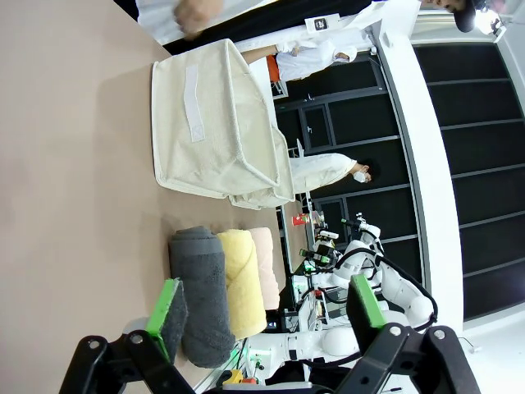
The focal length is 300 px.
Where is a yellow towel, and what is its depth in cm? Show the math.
Position in the image: (243, 285)
Endpoints: (235, 230), (250, 335)
Span in pixels = sqrt((250 - 235)^2 + (335 - 230)^2) = 106 px
True span: about 21.3 cm
Depth = focal length * true span / span in pixels = 300 * 21.3 / 106 = 60.3 cm
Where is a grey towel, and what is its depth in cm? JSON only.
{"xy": [198, 262], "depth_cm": 39.4}
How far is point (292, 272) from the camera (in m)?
2.187
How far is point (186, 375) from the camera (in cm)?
39.0
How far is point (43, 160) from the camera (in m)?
0.224
